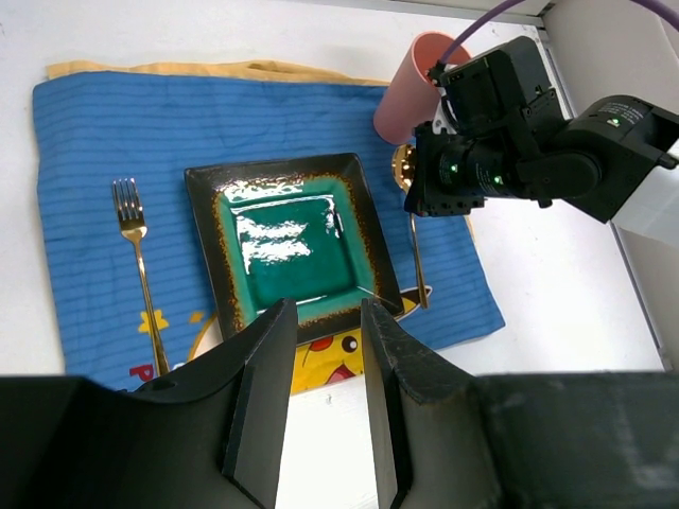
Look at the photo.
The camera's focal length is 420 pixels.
Input: How far does the handle at <418, 265> sit from the spot at <615, 280>? Measure in centimeters. Number only.
Output: 37.6
Input: In this picture, how far from the camera is the handle at <418, 265>? Measure in centimeters. Number only.
Output: 52.4
Input: How far does the spot at <463, 255> lie from the point of view of this shot? Measure in centimeters. Number only.
Output: 55.1
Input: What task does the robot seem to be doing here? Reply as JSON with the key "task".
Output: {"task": "setting a table"}
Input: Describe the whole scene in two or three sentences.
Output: A square green plate with a dark rim sits on a blue cloth, with a gold fork on its left and a gold spoon on its right. A pink cup stands near the top right of the cloth. A black robot arm reaches in from the right, and dark gripper fingers show at the bottom of the view.
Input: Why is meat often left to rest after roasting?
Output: Resting helps the meat keep its juices when it is sliced.
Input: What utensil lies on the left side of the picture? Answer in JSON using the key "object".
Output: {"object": "fork"}
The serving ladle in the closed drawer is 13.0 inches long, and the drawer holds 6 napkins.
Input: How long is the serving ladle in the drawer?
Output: 13.0 inches
